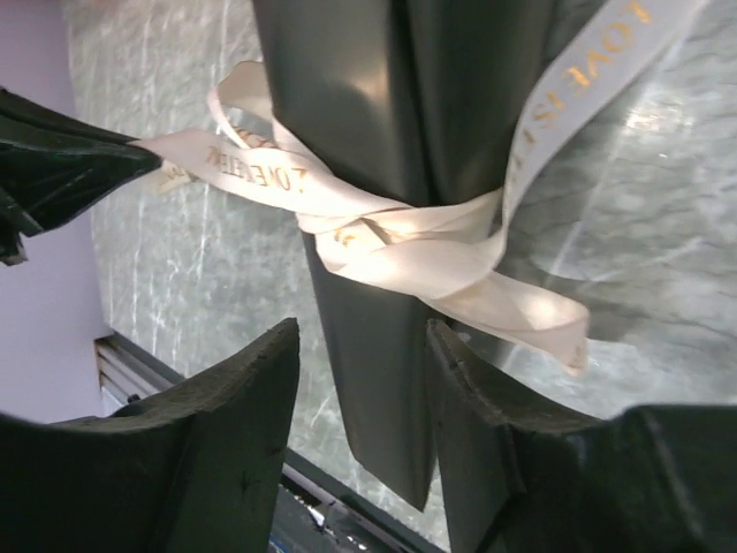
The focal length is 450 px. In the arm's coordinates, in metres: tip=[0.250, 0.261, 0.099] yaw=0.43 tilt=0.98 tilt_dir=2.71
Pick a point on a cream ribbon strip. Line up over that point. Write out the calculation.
Cream ribbon strip: at (433, 254)
Going straight down, the gripper lands at: (421, 311)
Offset right in the image: about 0.010 m
Offset up in the image: about 0.024 m
Image right, in the arm's axes = (cos(yaw), sin(yaw)) = (cos(0.43), sin(0.43)) = (0.909, 0.417)
Image up, in the arm's axes = (-sin(yaw), cos(yaw)) = (-0.417, 0.909)
Move = offset right * image right + offset up * image up = 0.010 * (0.909, 0.417) + 0.024 * (-0.417, 0.909) = (-0.001, 0.026) m
Goal = tip + move = (0.250, 0.261) + (-0.001, 0.026) = (0.249, 0.287) m
Length of the move = sqrt((-0.001)^2 + 0.026^2) = 0.026 m
Lined up before moving (within 0.02 m)? 0.026 >= 0.02, so no
